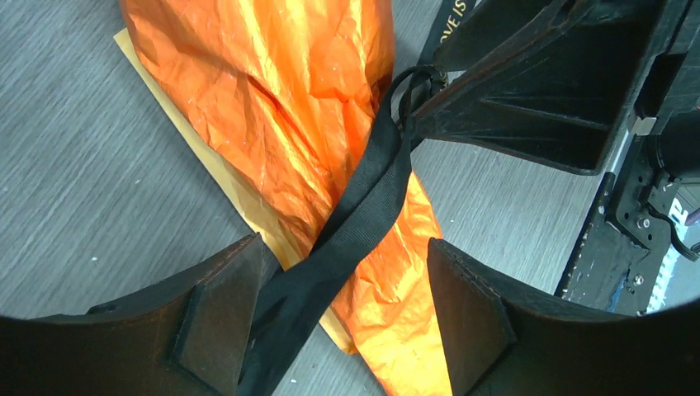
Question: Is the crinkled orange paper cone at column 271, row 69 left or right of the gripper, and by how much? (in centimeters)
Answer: 2.9 centimeters left, roughly.

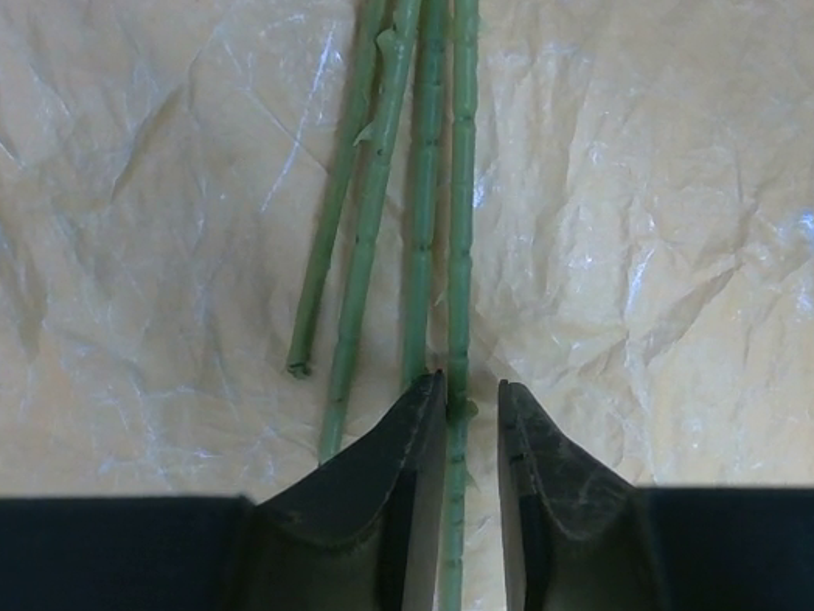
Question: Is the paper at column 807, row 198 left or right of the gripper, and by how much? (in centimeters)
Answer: 7.8 centimeters right, roughly.

